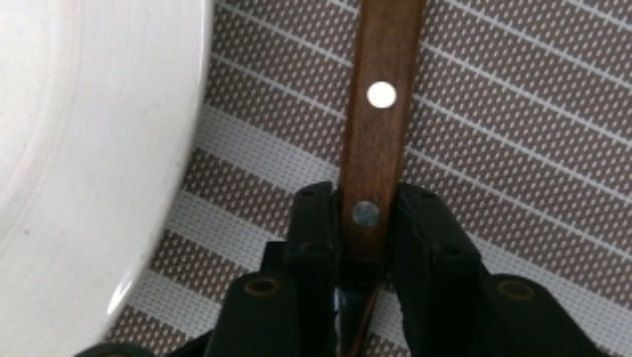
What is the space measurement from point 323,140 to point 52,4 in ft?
0.240

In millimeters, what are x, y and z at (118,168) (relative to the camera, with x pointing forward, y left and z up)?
(83, 38, 2)

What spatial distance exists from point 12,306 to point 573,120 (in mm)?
137

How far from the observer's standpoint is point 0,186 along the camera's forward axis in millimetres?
107

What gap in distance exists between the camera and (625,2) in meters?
0.111

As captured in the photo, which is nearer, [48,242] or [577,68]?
[48,242]

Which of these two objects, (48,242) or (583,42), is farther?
(583,42)

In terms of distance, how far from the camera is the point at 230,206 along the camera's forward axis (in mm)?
115

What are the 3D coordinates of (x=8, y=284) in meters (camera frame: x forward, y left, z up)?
(0.089, 0.064, -0.022)

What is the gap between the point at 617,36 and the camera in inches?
4.36

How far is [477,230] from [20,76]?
0.122 metres

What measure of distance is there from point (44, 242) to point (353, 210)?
0.064 meters

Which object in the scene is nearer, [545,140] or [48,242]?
[48,242]

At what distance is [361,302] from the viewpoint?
0.093 metres

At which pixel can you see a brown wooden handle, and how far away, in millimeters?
(387, 96), 90 millimeters

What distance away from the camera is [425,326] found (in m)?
0.070

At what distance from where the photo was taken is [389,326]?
0.360 feet

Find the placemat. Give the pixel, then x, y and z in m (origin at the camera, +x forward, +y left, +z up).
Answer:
(579, 146), at (0.111, -0.068, 0.008)

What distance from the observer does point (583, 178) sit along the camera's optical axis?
11.1cm
